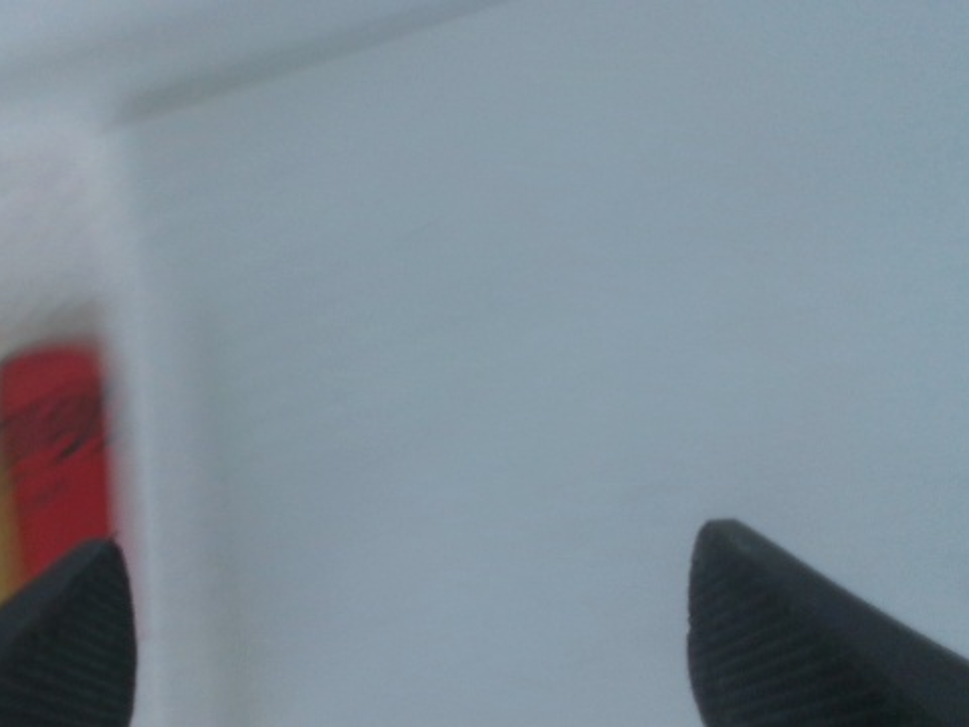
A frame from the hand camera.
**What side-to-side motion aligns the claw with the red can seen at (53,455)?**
Roughly 5.8 inches left.

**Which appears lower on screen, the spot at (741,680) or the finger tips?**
In the image, the spot at (741,680) appears lower than the finger tips.

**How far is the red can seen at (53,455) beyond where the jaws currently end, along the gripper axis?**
About 10.4 inches, forward only.

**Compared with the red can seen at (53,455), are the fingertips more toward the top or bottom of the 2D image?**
The fingertips are nearer the bottom of the 2D image than the red can seen at (53,455).

